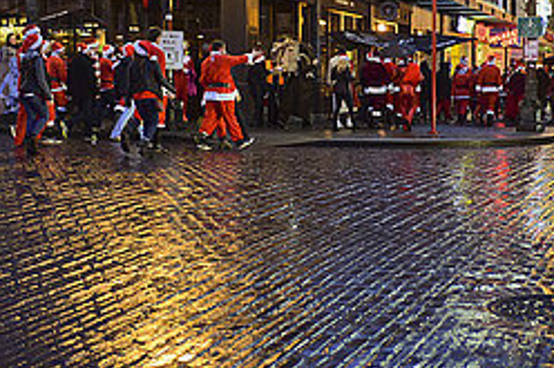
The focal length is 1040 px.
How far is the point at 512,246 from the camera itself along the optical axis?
27.6 feet

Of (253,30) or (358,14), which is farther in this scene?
(358,14)

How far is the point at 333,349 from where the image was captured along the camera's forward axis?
5.36m

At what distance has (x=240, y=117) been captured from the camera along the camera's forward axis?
20.4 m

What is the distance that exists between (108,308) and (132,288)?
58 cm

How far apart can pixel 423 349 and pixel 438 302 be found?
1.12m

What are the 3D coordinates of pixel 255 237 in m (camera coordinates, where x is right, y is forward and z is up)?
(-0.17, 8.92, -0.45)

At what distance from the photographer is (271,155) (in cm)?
1776

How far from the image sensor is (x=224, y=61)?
1720 cm

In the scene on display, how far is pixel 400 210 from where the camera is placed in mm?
10648

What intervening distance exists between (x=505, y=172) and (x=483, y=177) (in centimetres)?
90

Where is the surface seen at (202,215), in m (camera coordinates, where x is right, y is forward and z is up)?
(-0.72, 10.31, -0.30)

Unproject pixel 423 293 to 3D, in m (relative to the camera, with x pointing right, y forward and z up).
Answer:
(0.94, 6.67, -0.71)

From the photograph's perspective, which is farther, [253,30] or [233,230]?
[253,30]

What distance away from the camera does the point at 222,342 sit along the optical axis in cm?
556

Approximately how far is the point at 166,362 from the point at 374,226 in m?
4.62

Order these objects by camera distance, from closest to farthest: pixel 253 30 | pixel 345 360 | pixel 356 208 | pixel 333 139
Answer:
pixel 345 360, pixel 356 208, pixel 333 139, pixel 253 30

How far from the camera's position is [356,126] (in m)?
26.8

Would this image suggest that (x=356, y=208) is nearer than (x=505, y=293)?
No

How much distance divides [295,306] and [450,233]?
124 inches

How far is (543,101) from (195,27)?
404 inches

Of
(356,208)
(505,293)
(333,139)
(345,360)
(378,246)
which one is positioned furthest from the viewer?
(333,139)

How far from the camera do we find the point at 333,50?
1297 inches
